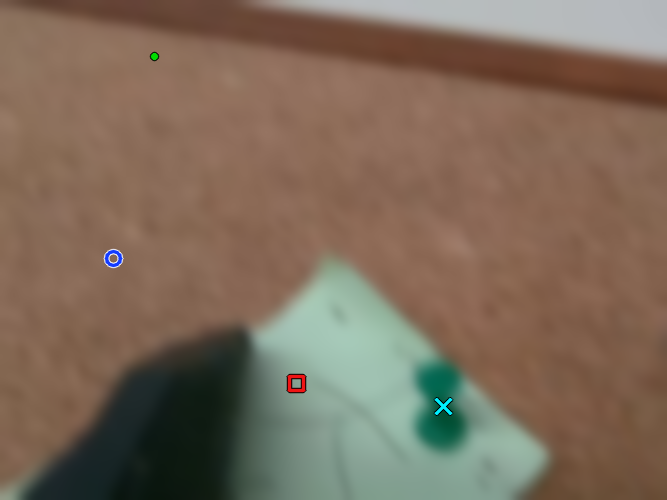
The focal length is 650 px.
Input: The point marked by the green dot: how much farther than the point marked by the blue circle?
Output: 5.7 cm
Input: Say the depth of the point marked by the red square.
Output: 10.4 cm
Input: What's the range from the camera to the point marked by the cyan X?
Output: 8.8 cm
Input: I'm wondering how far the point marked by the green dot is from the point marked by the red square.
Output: 12.1 cm
